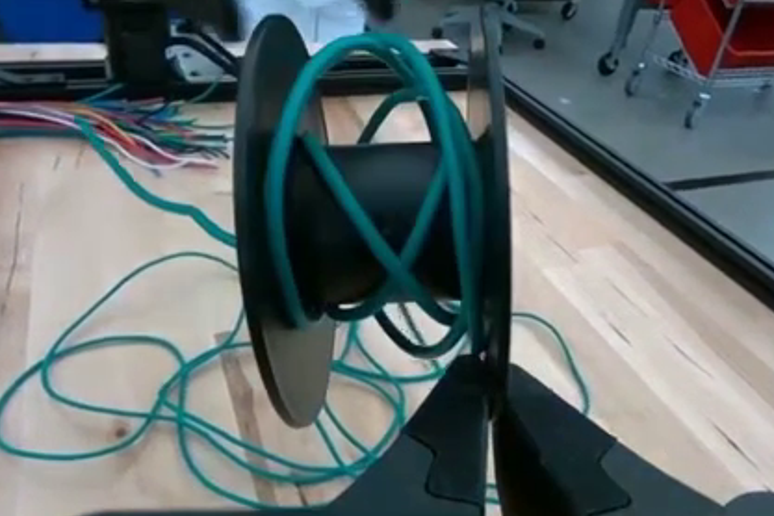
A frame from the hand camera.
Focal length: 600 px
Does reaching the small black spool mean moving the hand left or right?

left

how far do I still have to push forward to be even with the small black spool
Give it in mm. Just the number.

20

